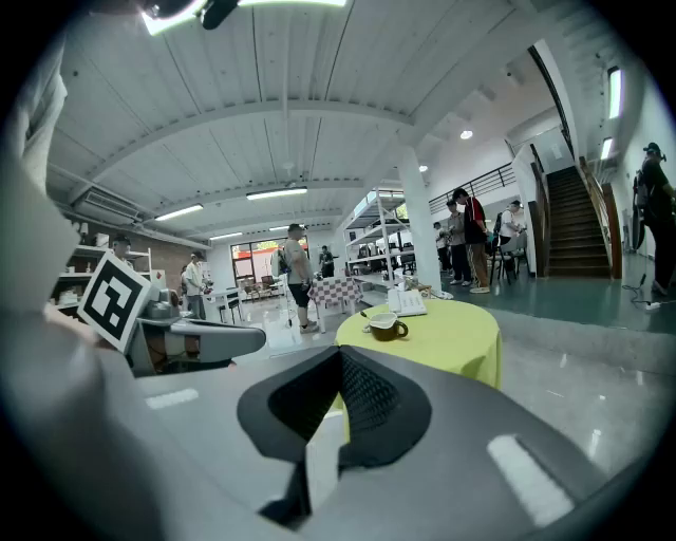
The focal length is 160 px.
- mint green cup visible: no
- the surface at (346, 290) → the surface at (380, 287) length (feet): 5.9
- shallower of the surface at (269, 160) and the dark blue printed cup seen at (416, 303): dark blue printed cup not visible
